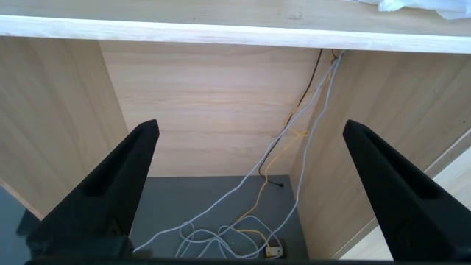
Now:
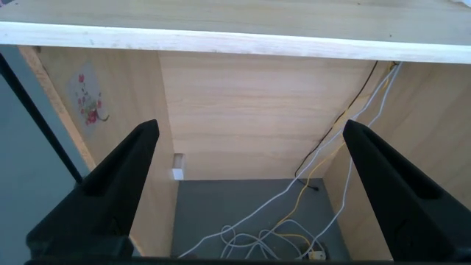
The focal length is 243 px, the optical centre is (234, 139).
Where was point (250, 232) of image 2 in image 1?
[209, 228]
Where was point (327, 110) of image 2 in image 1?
[279, 105]
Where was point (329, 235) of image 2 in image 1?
[288, 231]
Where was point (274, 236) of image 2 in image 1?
[233, 232]
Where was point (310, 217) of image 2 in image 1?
[271, 213]
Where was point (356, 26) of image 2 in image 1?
[161, 12]
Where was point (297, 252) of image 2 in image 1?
[255, 247]
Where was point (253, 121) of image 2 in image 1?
[207, 117]
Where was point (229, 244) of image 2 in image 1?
[186, 240]
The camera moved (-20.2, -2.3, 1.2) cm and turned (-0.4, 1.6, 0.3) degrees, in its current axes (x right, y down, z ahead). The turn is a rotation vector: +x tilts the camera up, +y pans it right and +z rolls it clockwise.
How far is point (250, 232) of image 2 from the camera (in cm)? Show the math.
In image 1: (209, 228)
Lens distortion: small
Corrected for the turn = (209, 228) rotated by (0.4, -1.6, -0.3) degrees = (203, 227)
Disparity in x = 203 − 250 = -47 px
Pixels from centre = 203 − 234 = -31 px
Depth = (focal length × move right − pixels from centre × move ahead) ÷ disparity = (243 × (-20.2) − (-31) × 1.2) ÷ (-47) = (-4908.6 − (-37.2)) ÷ (-47) = -4871.4 ÷ (-47) = 103.6 cm
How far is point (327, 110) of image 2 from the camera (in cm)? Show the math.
In image 1: (279, 105)
Lens distortion: small
Corrected for the turn = (279, 105) rotated by (0.4, -1.6, -0.3) degrees = (272, 103)
Disparity in x = 272 − 327 = -55 px
Pixels from centre = 272 − 234 = 38 px
Depth = (focal length × move right − pixels from centre × move ahead) ÷ disparity = (243 × (-20.2) − 38 × 1.2) ÷ (-55) = (-4908.6 − 45.6) ÷ (-55) = -4954.2 ÷ (-55) = 90.1 cm
